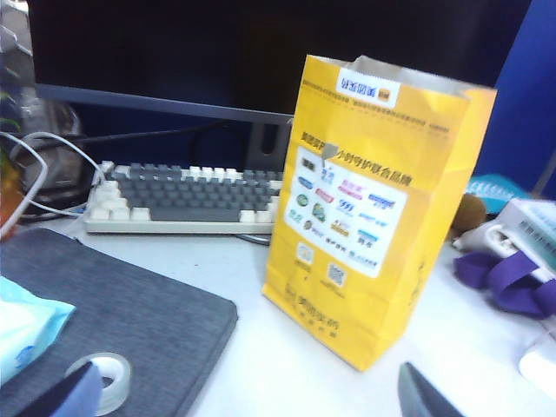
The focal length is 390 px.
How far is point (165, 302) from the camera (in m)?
0.407
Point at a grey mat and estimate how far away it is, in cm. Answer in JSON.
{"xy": [113, 321], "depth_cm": 37.2}
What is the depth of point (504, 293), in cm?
53.7
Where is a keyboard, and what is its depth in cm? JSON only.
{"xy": [191, 193], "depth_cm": 57.9}
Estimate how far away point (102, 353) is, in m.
0.323
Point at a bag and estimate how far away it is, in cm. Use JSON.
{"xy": [373, 218], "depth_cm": 33.4}
